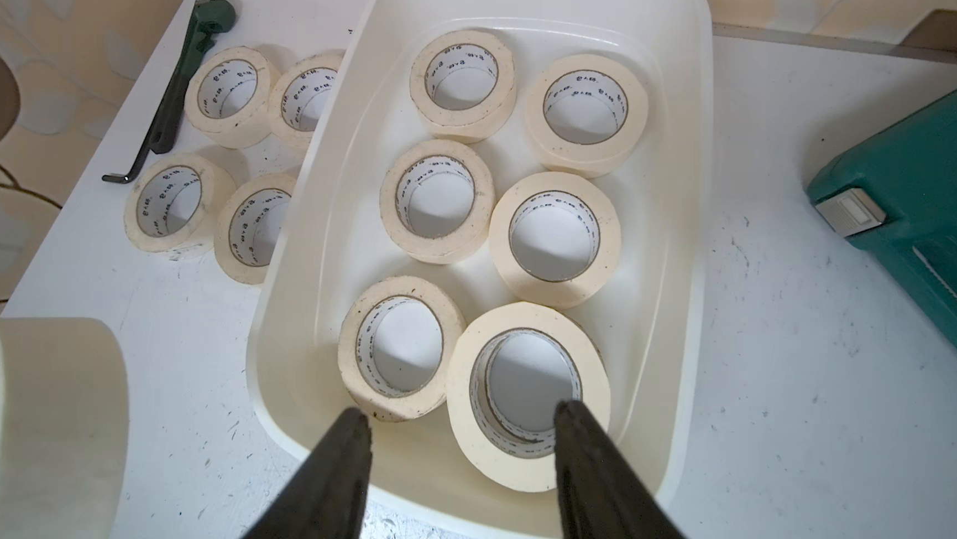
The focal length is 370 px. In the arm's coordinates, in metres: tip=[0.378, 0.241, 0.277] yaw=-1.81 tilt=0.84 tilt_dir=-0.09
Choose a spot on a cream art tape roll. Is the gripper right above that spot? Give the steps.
Cream art tape roll: pixel (555, 226)
Spot straight below the gripper: (499, 388)
Error right in the picture ≈ 0.061 m
Error up in the picture ≈ 0.142 m
Picture right, in the arm's axes = (cos(yaw), sin(yaw)) = (cos(-1.81), sin(-1.81)) = (-0.237, -0.972)
Picture up, in the arm's axes = (-sin(yaw), cos(yaw)) = (0.972, -0.237)
Move = error right × picture right + error up × picture up = 0.061 × (-0.237, -0.972) + 0.142 × (0.972, -0.237) = (0.124, -0.093) m
New position = tip + move = (0.378, 0.241) + (0.124, -0.093) = (0.502, 0.148) m
Length of the move = √(0.124² + (-0.093)²) = 0.155 m
Lined up (within 0.02 m)? 0.155 ≥ 0.02, so no
